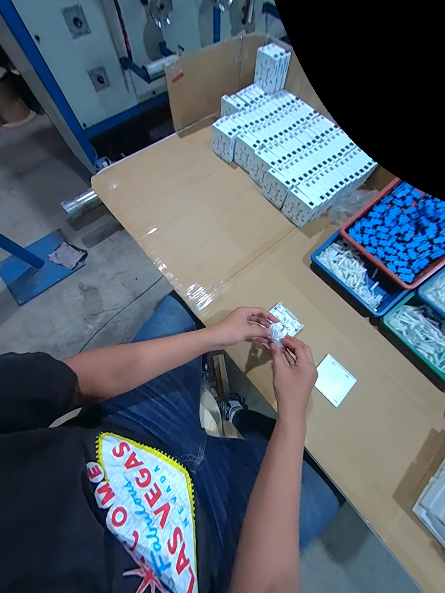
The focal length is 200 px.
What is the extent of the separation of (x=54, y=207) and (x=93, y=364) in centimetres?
162.8

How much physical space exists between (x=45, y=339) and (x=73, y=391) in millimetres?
1195

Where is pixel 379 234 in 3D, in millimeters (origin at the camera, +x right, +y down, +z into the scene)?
(423, -167, 541)

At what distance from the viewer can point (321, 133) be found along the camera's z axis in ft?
2.140

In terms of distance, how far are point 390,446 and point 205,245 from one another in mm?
681

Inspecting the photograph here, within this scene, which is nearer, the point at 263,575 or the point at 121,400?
the point at 263,575

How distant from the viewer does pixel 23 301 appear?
1240 mm

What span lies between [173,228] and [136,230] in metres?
0.111

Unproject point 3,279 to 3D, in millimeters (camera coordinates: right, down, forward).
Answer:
(-1360, -103, 1250)

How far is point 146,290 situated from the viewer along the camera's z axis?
1.306 metres

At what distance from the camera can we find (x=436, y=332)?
0.501 m

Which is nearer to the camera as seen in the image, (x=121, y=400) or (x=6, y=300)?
(x=121, y=400)

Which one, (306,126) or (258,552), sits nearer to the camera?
(258,552)

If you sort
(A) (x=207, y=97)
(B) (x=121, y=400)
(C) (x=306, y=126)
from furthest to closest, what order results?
(A) (x=207, y=97) > (C) (x=306, y=126) > (B) (x=121, y=400)

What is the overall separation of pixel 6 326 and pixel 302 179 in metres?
1.765

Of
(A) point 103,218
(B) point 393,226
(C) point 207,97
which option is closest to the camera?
(B) point 393,226

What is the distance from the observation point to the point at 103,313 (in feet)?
4.090

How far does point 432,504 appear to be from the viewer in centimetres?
38.1

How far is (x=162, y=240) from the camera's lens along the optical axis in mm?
608

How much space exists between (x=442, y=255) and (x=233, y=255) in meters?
0.521

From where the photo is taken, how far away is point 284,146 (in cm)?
63.1

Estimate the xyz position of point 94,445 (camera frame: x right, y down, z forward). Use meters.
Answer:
(-0.173, 0.201, 0.271)

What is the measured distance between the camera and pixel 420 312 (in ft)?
1.697
